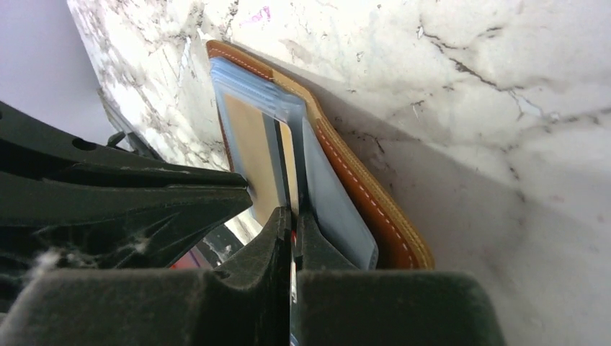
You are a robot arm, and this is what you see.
Comparing how far the surface at (78, 155) and the surface at (438, 154) are from the camera, the nearer is the surface at (438, 154).
The surface at (73, 112) and the surface at (591, 142) differ in depth, and the closer of them is the surface at (591, 142).
The camera depth at the surface at (139, 164) is 15 cm.
Between the surface at (140, 99) and the surface at (466, 55), the nearer to the camera turns out to be the surface at (466, 55).
The distance separating the surface at (466, 55) and the surface at (591, 142) is roughly 3 cm.
